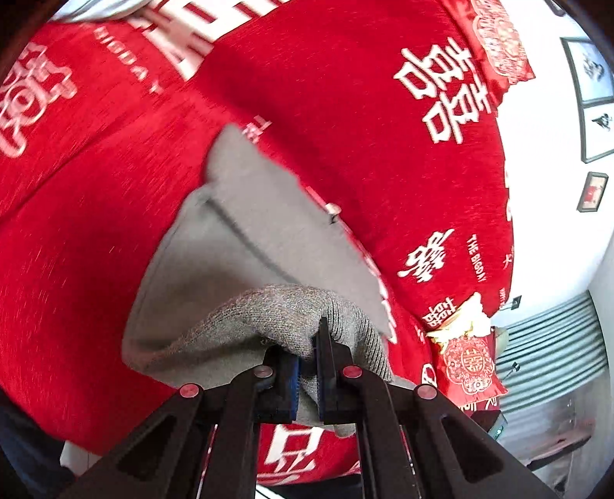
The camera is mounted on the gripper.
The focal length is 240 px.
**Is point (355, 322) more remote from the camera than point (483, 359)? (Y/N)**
N.

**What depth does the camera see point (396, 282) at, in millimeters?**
Around 704 mm.

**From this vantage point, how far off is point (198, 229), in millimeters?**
Around 202 mm.

